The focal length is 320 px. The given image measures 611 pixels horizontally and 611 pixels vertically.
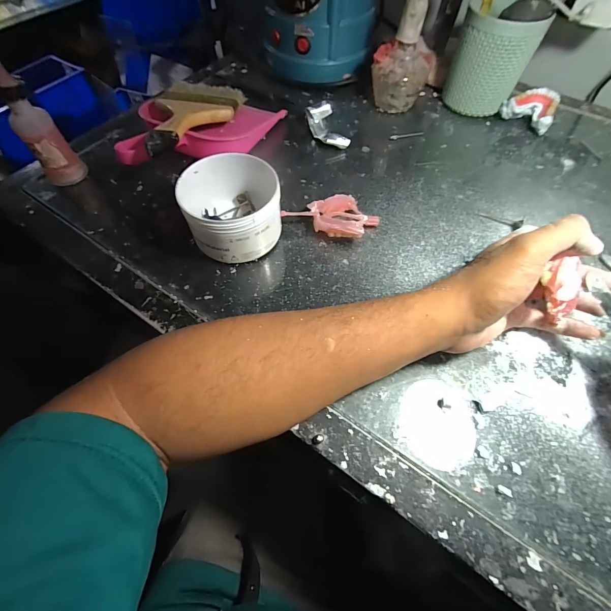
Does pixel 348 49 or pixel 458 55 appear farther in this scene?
pixel 348 49

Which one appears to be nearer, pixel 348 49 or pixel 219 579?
pixel 219 579

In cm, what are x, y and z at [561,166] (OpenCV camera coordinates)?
(32.3, -17.4, 40.5)

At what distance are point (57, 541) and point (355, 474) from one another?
0.172m

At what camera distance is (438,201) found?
1.222 feet

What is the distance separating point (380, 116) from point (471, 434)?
429mm

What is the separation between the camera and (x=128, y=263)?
32.7 cm

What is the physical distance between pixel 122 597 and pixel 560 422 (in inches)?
11.81

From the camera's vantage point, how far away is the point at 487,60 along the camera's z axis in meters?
0.398

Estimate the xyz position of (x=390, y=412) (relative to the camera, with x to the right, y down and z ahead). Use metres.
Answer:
(0.066, 0.084, 0.252)

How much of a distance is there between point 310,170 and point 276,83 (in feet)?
0.694

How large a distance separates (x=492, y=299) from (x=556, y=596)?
0.609ft

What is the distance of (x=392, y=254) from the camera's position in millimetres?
332

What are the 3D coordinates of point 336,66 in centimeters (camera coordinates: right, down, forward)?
(4.6, -36.0, 48.5)

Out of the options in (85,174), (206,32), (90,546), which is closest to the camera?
(90,546)

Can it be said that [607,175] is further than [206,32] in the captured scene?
No

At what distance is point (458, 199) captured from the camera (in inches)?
14.72

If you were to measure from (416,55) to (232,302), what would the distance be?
403 millimetres

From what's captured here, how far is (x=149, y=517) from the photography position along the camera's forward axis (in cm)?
17.5

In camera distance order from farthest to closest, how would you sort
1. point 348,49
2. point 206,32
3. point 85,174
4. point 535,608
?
point 206,32
point 348,49
point 85,174
point 535,608

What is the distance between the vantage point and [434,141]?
1.419 ft

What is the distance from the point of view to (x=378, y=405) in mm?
255

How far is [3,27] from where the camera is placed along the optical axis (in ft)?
2.142
